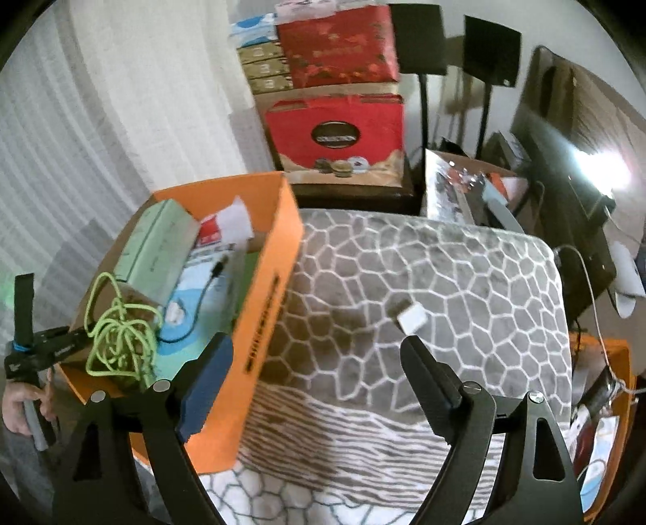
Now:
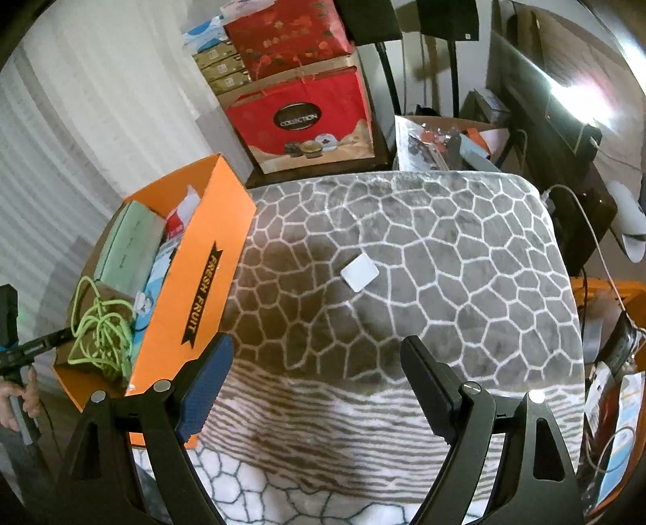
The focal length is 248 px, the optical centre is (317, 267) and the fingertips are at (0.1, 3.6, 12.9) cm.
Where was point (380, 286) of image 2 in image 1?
[426, 331]
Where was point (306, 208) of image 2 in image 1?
[358, 243]
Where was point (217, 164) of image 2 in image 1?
[282, 186]
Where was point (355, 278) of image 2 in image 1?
[408, 324]
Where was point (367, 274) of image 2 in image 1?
[418, 321]
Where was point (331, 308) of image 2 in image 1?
[382, 347]
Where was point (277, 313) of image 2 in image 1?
[329, 346]
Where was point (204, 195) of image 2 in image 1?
[275, 220]
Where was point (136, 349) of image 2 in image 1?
[162, 361]
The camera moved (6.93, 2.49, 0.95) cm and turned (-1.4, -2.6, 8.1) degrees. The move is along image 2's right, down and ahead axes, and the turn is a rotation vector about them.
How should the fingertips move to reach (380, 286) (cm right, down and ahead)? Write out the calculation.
Match in image 1: (426, 331)
Lens distortion: too large to triangulate
Estimated depth ~ 20.6 cm
Right of the camera ~ 5.4 cm
Down from the camera ~ 1.6 cm
From the fingertips = (right, down, depth) - fingertips = (5.4, 1.6, 20.6) - (0.1, 3.6, 12.9) = (5.3, -2.0, 7.7) cm
Is that point where the fingertips would close? no
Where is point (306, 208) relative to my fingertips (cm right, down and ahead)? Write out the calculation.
Match in image 1: (358, 243)
Lens distortion: small
Without the rotation = (358, 243) rotated by (1.4, 2.6, -8.1) degrees = (365, 230)
Shift in x = 365 - 306 = 59 px
Pixels from centre = 365 - 317 = 48 px
Depth = (focal length * move right - pixels from centre * move ahead) / shift = (248 * 6.93 - 48 * 0.95) / 59 = (1718.64 - 45.6) / 59 = 1673.04 / 59 = 28.4 cm
Right of the camera ~ -1.2 cm
Down from the camera ~ -6.9 cm
From the fingertips = (right, down, depth) - fingertips = (-1.2, -6.9, 28.4) - (0.1, 3.6, 12.9) = (-1.3, -10.5, 15.5) cm
Is that point where the fingertips would close? no
